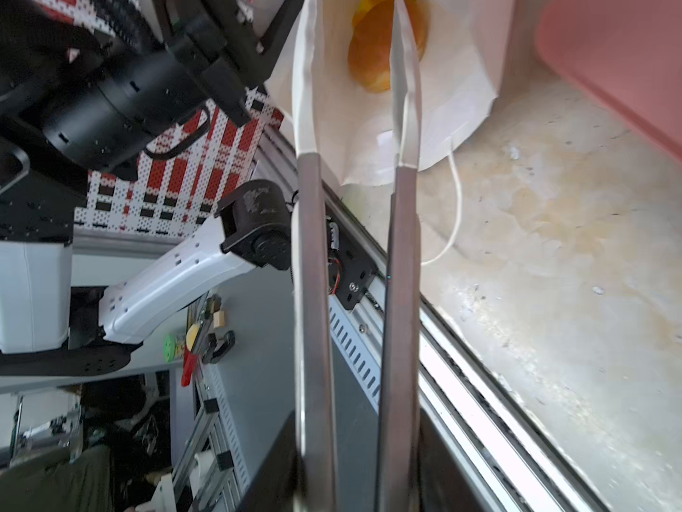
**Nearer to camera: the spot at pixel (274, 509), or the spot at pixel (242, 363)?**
the spot at pixel (274, 509)

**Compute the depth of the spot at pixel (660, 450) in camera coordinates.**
approximately 20.1 cm

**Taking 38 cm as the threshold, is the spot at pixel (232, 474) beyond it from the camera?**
yes

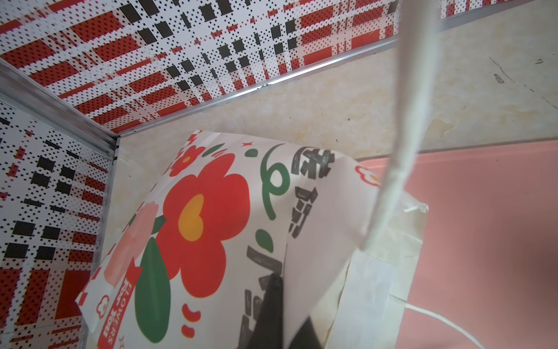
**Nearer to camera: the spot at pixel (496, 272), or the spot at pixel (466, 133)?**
the spot at pixel (496, 272)

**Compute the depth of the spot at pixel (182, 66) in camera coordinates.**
approximately 39.1 cm

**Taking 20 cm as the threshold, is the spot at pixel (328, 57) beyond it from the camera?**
yes

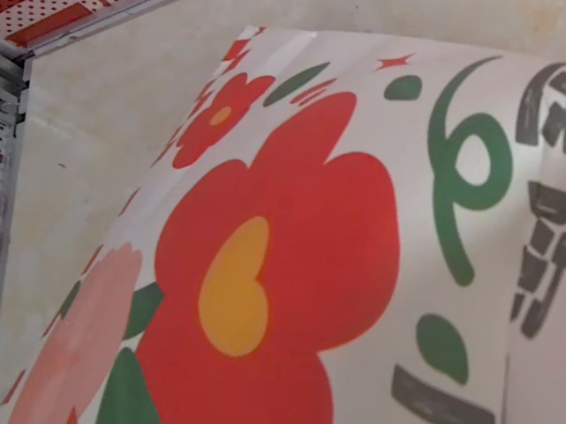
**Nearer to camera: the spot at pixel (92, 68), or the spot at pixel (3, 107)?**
the spot at pixel (92, 68)

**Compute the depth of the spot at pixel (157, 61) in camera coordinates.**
approximately 47.4 cm

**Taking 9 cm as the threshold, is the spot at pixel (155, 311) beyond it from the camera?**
yes

